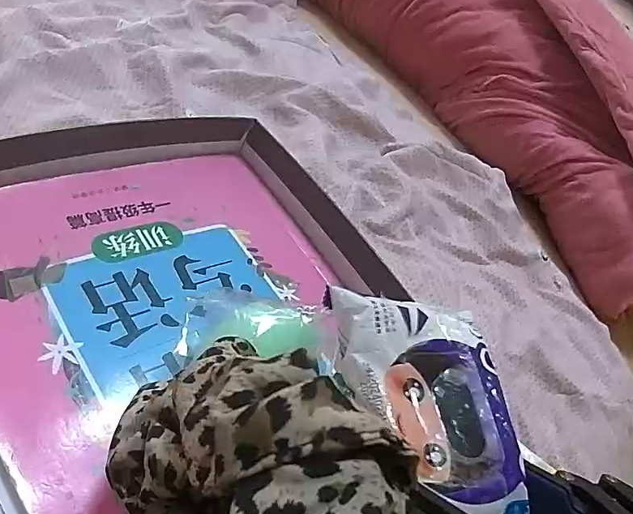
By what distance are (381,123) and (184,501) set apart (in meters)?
0.411

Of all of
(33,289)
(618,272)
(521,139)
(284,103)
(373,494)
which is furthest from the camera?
(521,139)

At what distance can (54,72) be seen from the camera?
0.327m

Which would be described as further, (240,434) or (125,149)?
(125,149)

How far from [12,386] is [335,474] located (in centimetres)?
14.5

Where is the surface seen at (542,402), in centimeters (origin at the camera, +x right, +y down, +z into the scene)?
(17.0, 9.7, 33.1)

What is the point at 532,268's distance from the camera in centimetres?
44.4

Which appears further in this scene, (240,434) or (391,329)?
(391,329)

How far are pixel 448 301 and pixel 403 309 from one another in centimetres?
16.4

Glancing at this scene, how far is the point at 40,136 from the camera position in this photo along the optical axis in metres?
0.229

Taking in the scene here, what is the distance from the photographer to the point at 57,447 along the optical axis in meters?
0.158

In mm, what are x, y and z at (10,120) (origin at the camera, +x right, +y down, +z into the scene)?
(-190, -101, 273)

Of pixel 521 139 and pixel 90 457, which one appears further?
pixel 521 139

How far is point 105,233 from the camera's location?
0.239 m

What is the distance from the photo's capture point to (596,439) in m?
0.340

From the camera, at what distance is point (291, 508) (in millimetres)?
81

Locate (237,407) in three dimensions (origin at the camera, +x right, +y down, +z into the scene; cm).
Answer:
(-1.6, 3.1, 9.8)

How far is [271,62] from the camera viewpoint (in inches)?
18.97

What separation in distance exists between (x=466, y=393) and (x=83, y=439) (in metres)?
0.144

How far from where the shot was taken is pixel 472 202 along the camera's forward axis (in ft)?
1.486

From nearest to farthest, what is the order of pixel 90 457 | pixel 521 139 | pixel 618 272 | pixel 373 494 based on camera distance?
pixel 373 494 → pixel 90 457 → pixel 618 272 → pixel 521 139

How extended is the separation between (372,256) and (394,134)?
214 mm

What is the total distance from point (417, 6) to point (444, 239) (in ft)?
1.349
